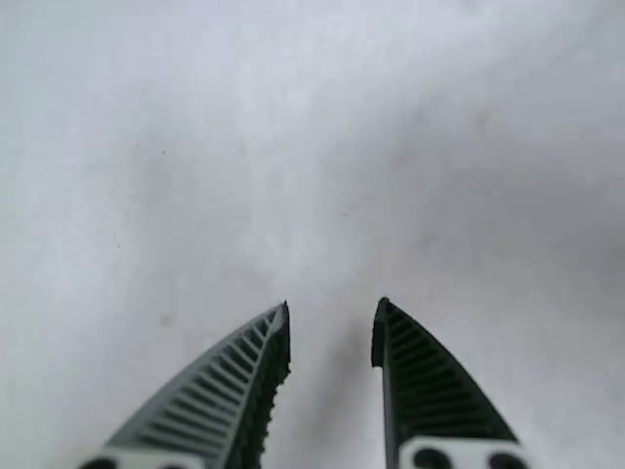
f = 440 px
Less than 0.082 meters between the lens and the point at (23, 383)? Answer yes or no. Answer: no
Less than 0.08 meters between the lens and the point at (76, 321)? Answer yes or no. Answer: no
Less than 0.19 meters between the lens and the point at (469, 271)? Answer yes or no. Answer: yes
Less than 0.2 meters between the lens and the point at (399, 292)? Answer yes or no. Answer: yes
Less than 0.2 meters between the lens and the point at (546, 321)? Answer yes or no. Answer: yes
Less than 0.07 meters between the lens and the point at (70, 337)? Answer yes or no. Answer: no
